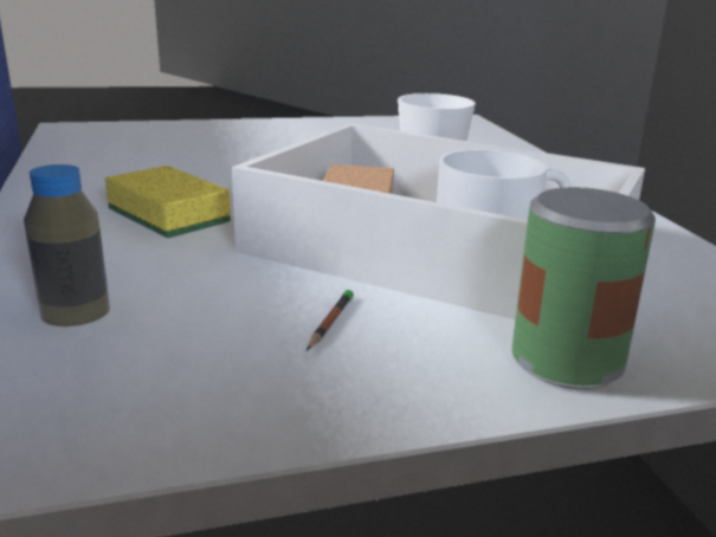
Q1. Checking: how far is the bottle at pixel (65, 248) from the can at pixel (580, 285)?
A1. approx. 33 centimetres

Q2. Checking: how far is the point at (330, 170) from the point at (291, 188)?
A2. approx. 10 centimetres

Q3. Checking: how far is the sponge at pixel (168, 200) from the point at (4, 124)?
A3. approx. 43 centimetres

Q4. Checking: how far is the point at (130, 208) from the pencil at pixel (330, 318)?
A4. approx. 28 centimetres

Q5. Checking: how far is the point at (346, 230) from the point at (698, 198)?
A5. approx. 83 centimetres

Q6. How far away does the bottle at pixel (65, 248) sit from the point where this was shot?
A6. approx. 49 centimetres

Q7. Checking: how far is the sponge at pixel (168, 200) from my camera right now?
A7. approx. 66 centimetres

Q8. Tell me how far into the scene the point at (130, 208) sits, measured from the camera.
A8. approx. 69 centimetres

